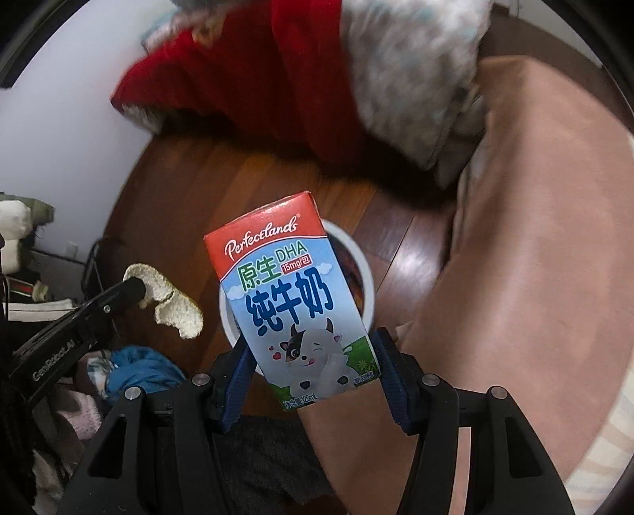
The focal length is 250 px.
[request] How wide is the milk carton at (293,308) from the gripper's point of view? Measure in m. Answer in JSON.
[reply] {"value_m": 0.046}
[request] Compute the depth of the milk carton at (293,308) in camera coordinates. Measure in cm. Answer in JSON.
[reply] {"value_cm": 9.4}
